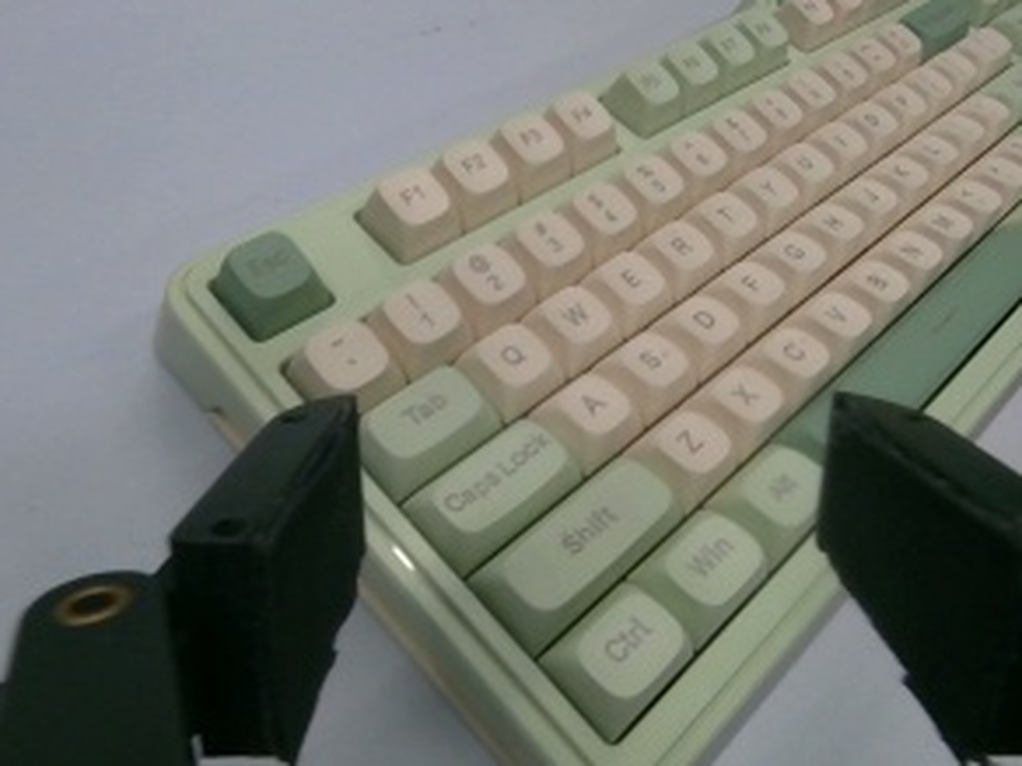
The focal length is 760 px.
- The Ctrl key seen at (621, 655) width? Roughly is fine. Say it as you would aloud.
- Two centimetres.
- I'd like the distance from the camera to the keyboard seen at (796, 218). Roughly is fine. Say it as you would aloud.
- Twenty-one centimetres.
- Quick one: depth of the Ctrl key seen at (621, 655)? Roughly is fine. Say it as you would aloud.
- Thirteen centimetres.
